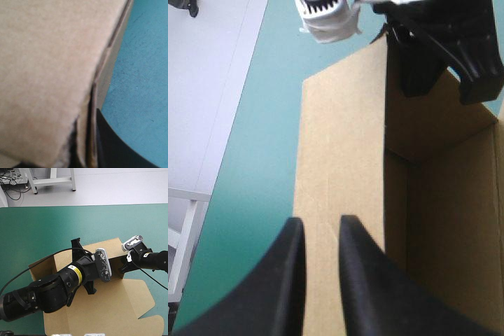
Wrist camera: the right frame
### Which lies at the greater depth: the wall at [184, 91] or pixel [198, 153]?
wall at [184, 91]

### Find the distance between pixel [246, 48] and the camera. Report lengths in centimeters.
257.4

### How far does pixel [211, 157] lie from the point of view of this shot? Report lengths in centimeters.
252.3

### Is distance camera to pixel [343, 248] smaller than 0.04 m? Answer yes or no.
No

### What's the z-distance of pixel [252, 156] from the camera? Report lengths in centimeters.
63.6

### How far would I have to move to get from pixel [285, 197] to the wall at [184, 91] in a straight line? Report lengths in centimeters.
293.4

